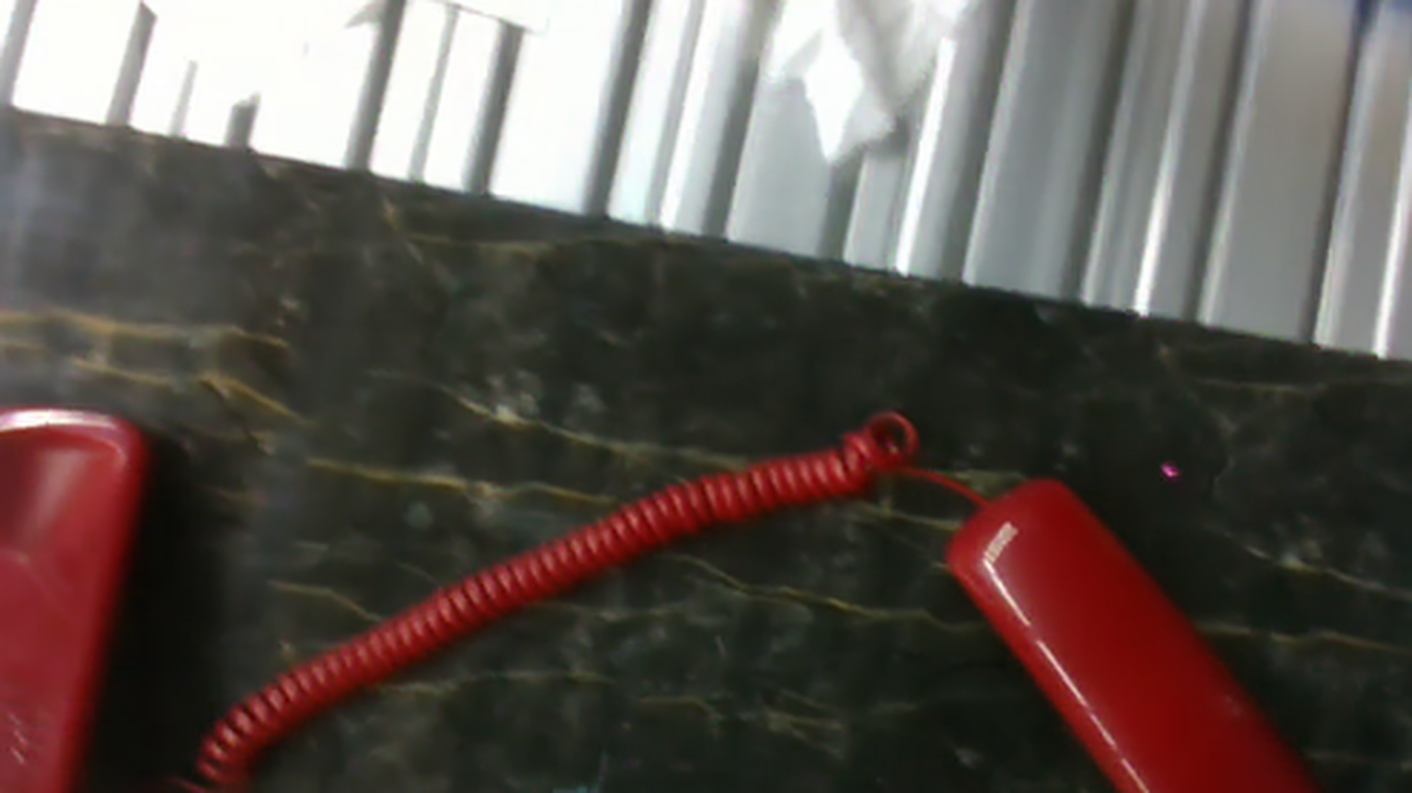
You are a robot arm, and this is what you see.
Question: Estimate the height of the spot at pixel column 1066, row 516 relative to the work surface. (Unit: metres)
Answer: 0.027 m

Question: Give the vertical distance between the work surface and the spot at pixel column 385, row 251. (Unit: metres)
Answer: 0.000 m

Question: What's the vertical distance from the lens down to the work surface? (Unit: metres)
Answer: 0.418 m

